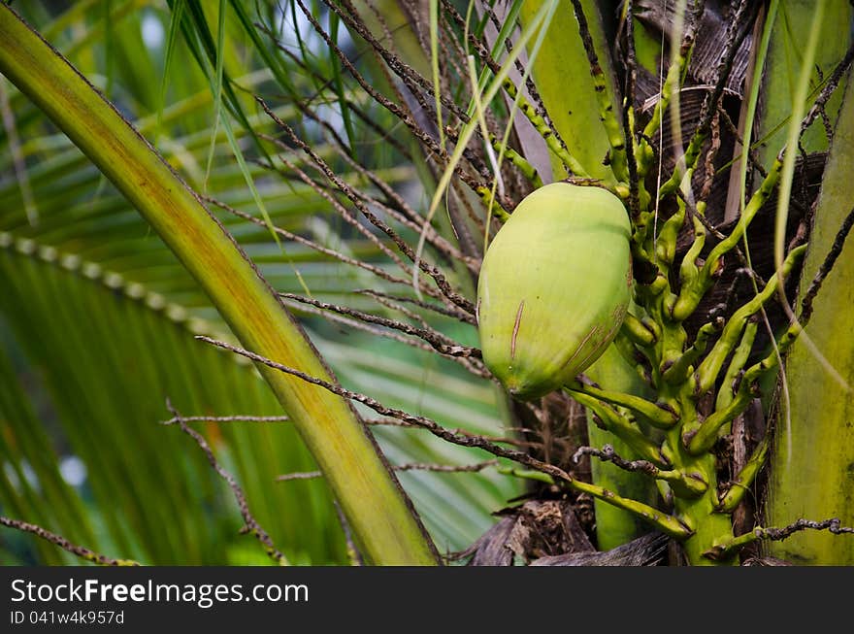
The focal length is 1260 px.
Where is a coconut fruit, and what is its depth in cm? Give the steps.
Location: (553, 287)
Opposite edges: (516, 396), (590, 186)
Span in pixels = √((590 - 516)² + (396 - 186)²) = 223 px
Real span ≈ 22.5 cm
Depth = focal length × real span / span in pixels = 1260 × 22.5 / 223 = 127.1 cm
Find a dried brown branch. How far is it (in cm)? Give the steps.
Location: (405, 417)
Opposite edges: (198, 335), (574, 481)
Span in pixels = √((574 - 198)² + (481 - 335)²) = 403 px
Real span ≈ 42.9 cm
Depth = focal length × real span / span in pixels = 1260 × 42.9 / 403 = 134.1 cm
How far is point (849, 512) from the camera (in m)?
1.43
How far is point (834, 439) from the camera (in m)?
1.42
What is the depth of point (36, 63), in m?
1.64
